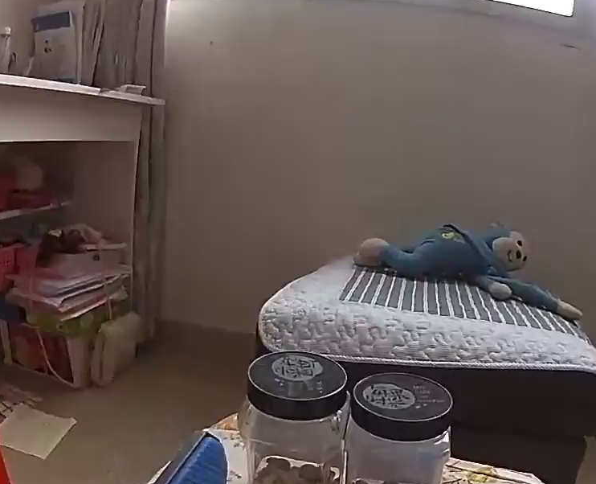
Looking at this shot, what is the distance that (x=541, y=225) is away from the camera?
3.900 feet

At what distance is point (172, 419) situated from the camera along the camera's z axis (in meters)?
1.10

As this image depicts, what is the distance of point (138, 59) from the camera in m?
1.29

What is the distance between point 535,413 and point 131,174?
3.817ft

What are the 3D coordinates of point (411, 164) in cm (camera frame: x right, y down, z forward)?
(28.9, -20.5, 126.1)

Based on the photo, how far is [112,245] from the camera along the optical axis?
4.239 ft

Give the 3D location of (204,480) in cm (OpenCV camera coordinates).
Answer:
(-2.3, 5.1, 10.0)

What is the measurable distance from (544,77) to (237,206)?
35.54 inches

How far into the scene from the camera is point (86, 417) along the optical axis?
106.9 centimetres

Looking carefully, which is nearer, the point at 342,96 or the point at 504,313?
the point at 504,313

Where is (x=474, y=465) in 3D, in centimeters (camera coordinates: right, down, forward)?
(20.7, 27.3, 53.3)

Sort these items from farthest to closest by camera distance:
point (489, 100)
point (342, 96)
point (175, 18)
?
1. point (175, 18)
2. point (342, 96)
3. point (489, 100)

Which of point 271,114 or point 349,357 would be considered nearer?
point 349,357

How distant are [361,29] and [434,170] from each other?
0.43m

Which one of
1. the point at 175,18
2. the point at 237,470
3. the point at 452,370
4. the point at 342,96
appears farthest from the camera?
the point at 175,18

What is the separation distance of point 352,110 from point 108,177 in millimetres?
706

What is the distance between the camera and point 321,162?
1322 millimetres

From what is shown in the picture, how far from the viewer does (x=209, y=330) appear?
1472mm

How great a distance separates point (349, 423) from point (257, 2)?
1.25m

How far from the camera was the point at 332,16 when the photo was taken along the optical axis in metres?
1.26

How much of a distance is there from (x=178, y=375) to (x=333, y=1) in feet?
3.62

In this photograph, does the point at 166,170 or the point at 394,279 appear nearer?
the point at 394,279

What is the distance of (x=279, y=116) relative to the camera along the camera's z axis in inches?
52.62
